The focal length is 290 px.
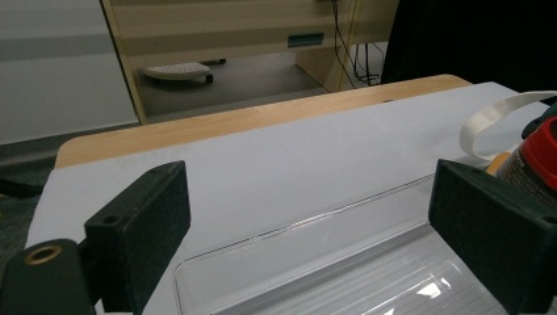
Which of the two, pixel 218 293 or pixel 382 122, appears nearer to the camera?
pixel 218 293

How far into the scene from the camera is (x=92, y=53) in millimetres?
1145

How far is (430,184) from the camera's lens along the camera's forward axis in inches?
13.57

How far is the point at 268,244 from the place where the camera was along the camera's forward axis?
0.27m

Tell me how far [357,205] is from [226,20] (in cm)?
123.2

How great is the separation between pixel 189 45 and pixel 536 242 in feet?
4.65

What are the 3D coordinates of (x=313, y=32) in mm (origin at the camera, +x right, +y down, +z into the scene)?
(181, -664, 1508)

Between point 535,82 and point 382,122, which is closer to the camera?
point 382,122

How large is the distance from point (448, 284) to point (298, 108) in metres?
0.35

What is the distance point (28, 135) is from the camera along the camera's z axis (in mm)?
1240

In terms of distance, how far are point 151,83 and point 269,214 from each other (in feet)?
6.06

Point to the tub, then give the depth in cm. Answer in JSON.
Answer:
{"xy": [535, 154], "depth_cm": 15.2}

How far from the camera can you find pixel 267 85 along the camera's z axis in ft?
6.24

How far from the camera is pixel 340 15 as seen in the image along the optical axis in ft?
4.94

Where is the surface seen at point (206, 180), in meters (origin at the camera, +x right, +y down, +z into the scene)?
(-0.085, 0.027, 0.334)

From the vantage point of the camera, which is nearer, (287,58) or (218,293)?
(218,293)

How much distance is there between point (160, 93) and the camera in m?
1.75

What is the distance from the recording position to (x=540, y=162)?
149 millimetres
